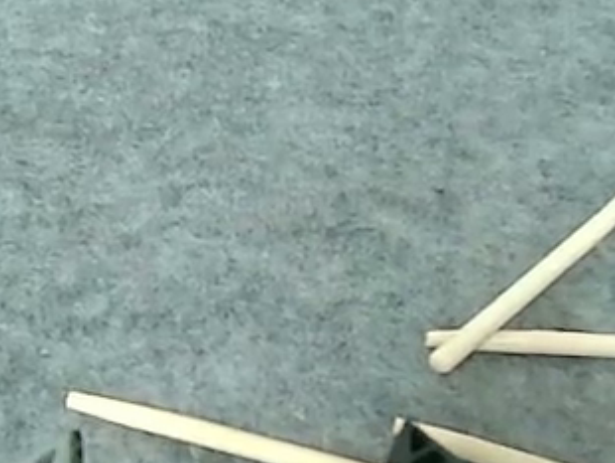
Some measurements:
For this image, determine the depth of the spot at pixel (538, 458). 8.1 in
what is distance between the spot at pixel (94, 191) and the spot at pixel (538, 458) 4.8 in
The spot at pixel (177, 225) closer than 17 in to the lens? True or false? true
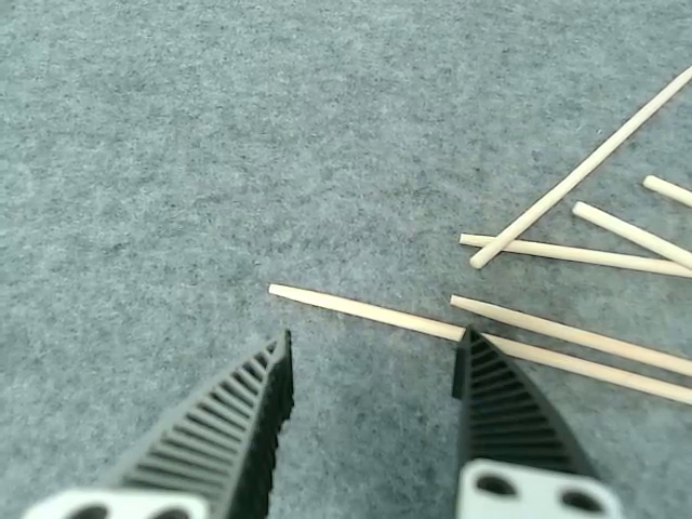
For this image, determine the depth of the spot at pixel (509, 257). 8.3 in
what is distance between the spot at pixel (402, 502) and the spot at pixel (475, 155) 6.0 in
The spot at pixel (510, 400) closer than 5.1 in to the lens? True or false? true
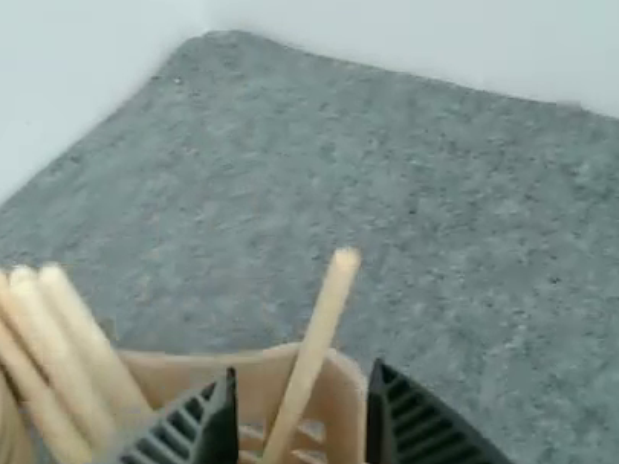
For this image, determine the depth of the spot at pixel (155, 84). 24.8 in
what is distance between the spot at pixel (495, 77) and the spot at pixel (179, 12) 10.5 in
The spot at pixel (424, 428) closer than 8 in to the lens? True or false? true
